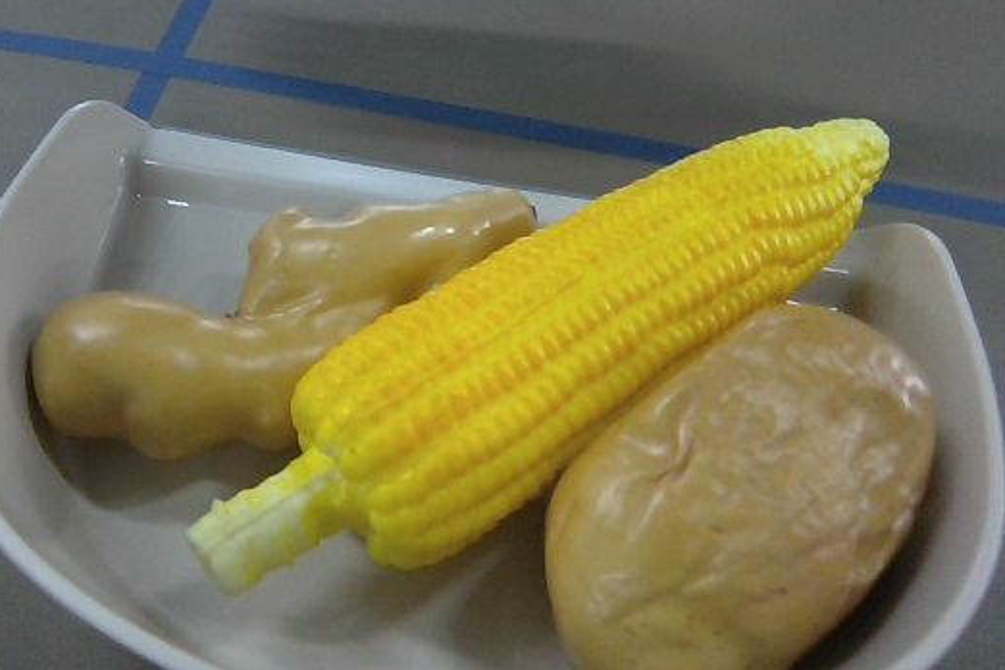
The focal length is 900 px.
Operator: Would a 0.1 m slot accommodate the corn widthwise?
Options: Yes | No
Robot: Yes
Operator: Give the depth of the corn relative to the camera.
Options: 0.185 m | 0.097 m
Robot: 0.185 m
